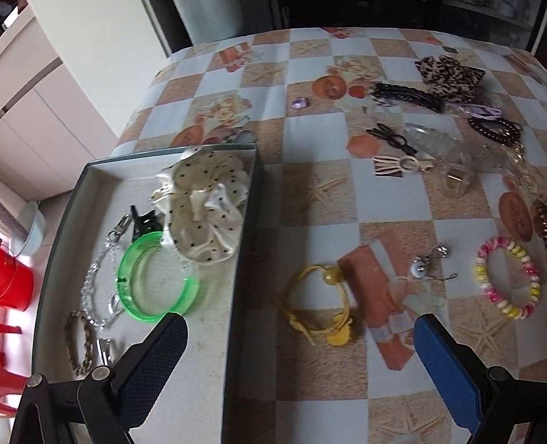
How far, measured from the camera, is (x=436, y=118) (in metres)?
0.245

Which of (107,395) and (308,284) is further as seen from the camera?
(308,284)

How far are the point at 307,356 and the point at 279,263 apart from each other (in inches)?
2.84

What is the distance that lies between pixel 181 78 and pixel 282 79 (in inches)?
6.61

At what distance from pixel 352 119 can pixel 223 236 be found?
17.5cm

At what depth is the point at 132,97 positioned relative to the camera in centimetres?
54.2

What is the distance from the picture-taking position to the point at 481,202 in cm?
19.2

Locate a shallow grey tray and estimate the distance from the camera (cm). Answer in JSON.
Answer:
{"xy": [249, 217], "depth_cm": 19.9}

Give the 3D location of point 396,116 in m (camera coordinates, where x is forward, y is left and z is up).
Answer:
(0.253, -0.127, 0.114)

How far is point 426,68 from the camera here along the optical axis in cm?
25.3

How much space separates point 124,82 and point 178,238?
1.744ft

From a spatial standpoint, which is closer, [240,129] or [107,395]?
[107,395]

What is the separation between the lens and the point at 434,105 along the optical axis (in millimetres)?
247

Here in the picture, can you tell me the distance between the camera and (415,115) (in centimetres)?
25.1

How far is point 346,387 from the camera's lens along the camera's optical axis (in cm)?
15.4

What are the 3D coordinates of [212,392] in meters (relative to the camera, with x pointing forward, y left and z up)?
(0.166, 0.047, -0.121)

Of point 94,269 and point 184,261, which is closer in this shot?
point 184,261

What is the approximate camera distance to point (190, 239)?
0.192m

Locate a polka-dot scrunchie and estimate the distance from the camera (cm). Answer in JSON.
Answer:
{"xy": [203, 204], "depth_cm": 20.2}
